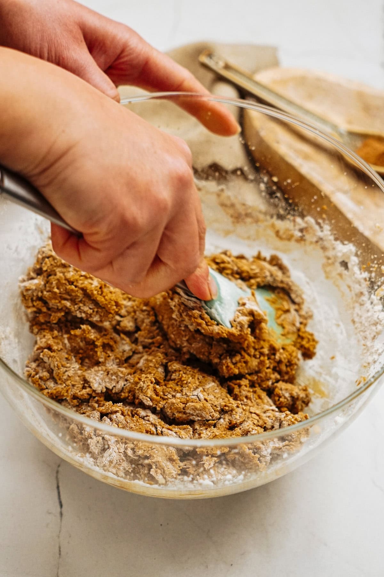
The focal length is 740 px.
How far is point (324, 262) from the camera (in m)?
0.511
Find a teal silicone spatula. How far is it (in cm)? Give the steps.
Location: (231, 303)
Endpoints: (178, 282), (291, 339)
Size in pixels = sqrt((291 - 178)^2 + (339 - 282)^2) = 127 px
Real size: about 7.7 cm
Depth = focal length * real size / size in pixels = 740 * 7.7 / 127 = 44.9 cm
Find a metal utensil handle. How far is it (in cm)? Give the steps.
Location: (263, 91)
Endpoints: (200, 55), (341, 135)
Size in pixels = sqrt((341 - 200)^2 + (135 - 55)^2) = 162 px
Real size: about 13.0 cm
Depth = focal length * real size / size in pixels = 740 * 13.0 / 162 = 59.4 cm
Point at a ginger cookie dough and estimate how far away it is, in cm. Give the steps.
Location: (167, 351)
Endpoints: (31, 330), (312, 356)
Size in pixels = sqrt((312 - 31)^2 + (356 - 330)^2) = 282 px
Real size: about 16.7 cm
Depth = focal length * real size / size in pixels = 740 * 16.7 / 282 = 43.8 cm
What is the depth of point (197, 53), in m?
0.637
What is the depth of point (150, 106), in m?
0.498
